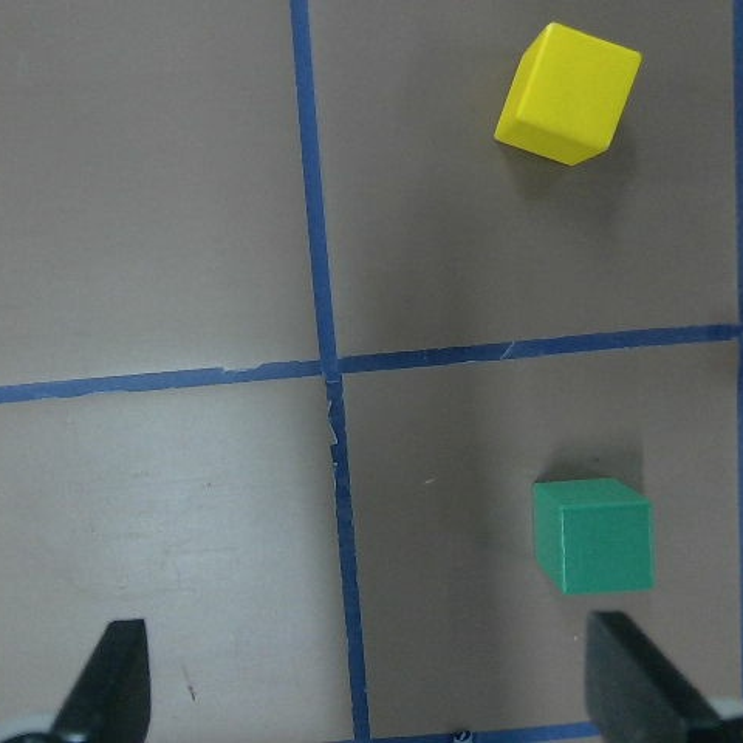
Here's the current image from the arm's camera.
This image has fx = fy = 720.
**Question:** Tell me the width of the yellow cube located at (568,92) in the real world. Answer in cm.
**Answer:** 5.8 centimeters

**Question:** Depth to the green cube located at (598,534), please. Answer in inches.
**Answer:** 14.8 inches

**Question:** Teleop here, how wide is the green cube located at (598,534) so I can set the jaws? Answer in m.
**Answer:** 0.063 meters

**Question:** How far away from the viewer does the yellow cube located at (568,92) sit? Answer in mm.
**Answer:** 352 millimeters

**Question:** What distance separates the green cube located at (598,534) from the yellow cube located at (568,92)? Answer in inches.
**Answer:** 8.9 inches

